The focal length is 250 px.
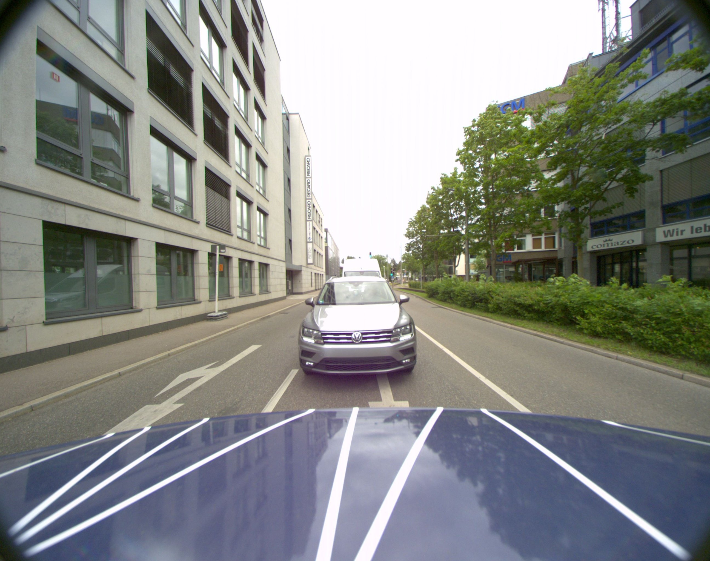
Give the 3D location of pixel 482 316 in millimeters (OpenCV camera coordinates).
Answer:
(5321, 1388, 10504)

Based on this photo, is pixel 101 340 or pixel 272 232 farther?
pixel 272 232

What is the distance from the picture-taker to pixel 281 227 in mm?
20387

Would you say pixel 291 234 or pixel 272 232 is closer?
pixel 272 232

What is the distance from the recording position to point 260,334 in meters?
8.36

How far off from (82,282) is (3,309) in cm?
152

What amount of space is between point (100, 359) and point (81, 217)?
3197 millimetres

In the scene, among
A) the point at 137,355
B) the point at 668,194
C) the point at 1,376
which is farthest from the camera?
the point at 668,194

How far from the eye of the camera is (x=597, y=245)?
15.7 meters

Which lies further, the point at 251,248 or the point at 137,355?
the point at 251,248

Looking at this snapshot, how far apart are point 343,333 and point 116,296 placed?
689 cm

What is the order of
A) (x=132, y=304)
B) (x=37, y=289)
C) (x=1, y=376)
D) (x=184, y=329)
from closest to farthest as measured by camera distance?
1. (x=1, y=376)
2. (x=37, y=289)
3. (x=132, y=304)
4. (x=184, y=329)

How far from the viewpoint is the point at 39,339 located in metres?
4.81

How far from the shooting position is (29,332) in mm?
4662

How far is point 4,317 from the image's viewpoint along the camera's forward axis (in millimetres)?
4331

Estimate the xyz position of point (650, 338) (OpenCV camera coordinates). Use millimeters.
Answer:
(5592, 1054, 4740)

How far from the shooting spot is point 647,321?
472 centimetres

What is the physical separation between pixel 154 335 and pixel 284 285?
533 inches

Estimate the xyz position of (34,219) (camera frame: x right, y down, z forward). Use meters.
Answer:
(-6.15, -1.21, 4.76)

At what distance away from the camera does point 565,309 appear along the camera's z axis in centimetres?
655

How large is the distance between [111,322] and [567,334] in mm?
11804

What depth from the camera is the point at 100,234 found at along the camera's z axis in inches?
236

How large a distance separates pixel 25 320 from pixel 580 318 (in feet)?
38.8
